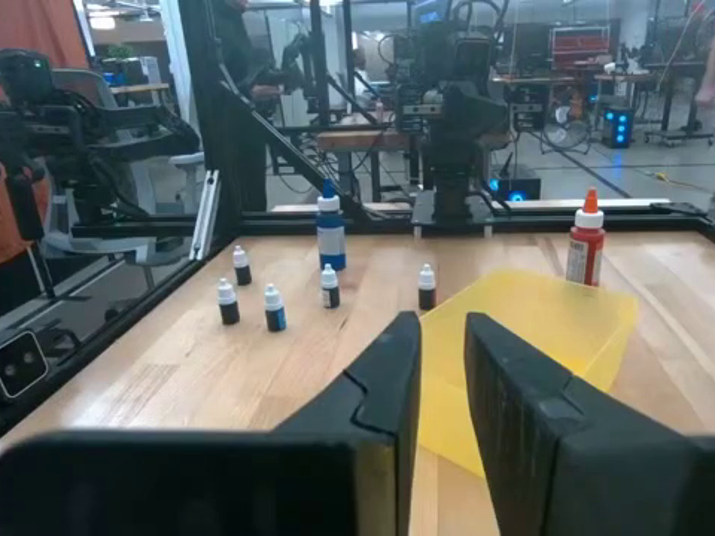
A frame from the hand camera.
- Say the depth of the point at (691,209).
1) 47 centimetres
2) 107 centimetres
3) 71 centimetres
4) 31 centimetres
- 3) 71 centimetres
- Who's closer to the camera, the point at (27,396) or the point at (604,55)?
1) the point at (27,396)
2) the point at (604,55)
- 1) the point at (27,396)
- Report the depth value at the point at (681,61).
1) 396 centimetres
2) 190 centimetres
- 1) 396 centimetres
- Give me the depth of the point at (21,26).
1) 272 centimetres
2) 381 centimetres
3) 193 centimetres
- 3) 193 centimetres
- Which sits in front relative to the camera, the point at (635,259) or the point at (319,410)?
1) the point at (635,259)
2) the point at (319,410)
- 2) the point at (319,410)
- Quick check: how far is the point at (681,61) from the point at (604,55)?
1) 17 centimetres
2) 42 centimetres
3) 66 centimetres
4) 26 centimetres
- 3) 66 centimetres
